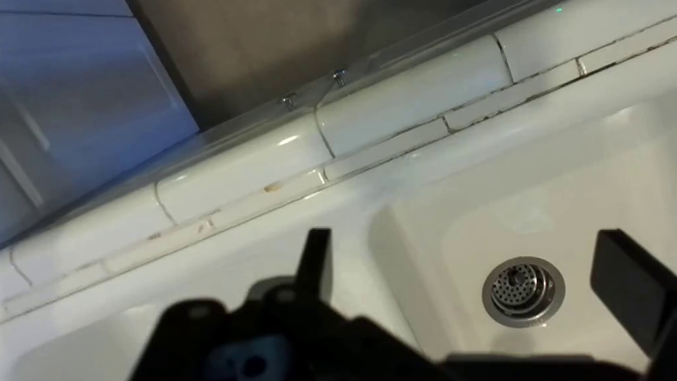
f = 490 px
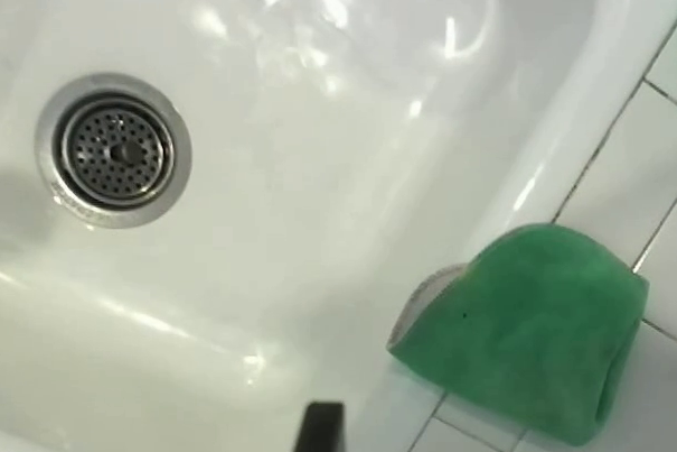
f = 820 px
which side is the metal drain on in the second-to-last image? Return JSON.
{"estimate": "right"}
